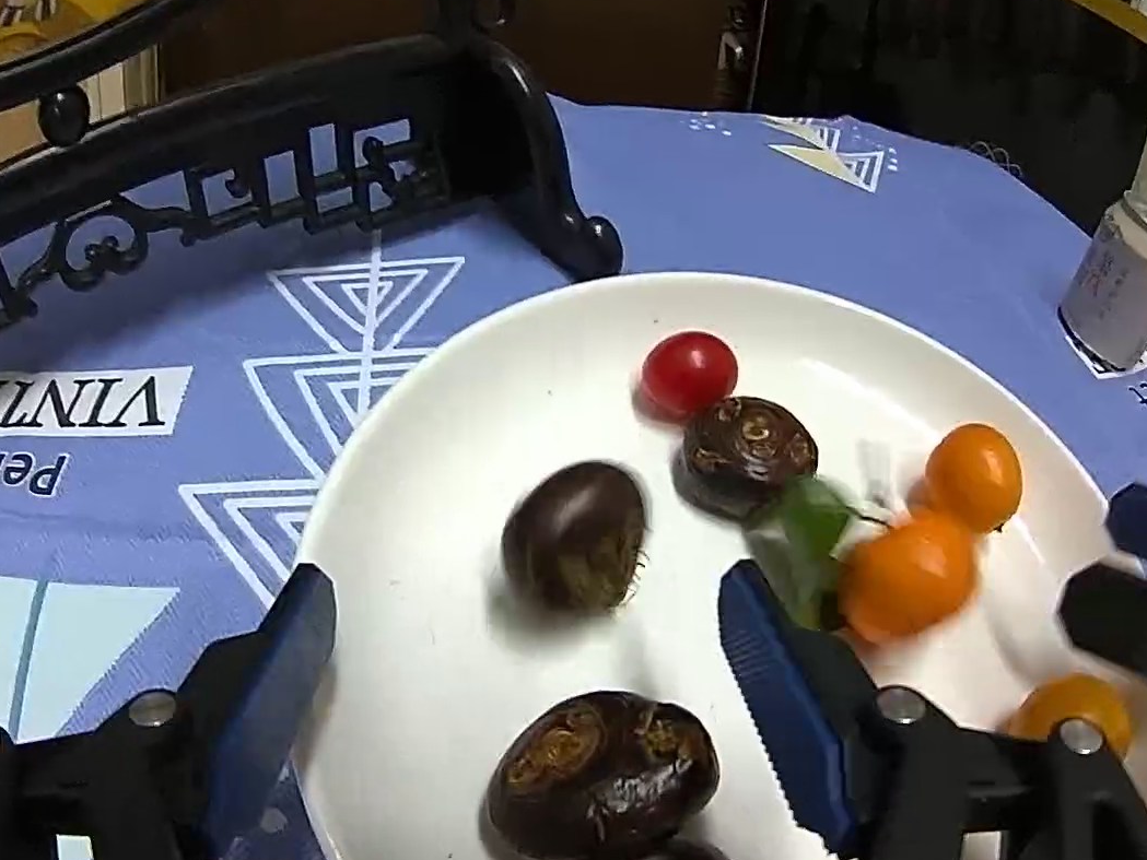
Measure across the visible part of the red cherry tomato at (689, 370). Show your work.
Real size: about 3.2 cm
Edges: (643, 396), (730, 349)
Size in pixels = sqrt((730 - 643)^2 + (396 - 349)^2) = 99 px
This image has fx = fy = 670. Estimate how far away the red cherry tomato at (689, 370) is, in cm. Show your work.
Distance = focal length * real size / size in pixels = 670 * 3.2 / 99 = 21.7 cm
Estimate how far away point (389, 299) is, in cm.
27.2
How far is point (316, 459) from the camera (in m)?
0.210
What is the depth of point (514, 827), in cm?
11.0
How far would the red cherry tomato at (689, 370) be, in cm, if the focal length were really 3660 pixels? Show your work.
Distance = focal length * real size / size in pixels = 3660 * 3.2 / 99 = 118.3 cm
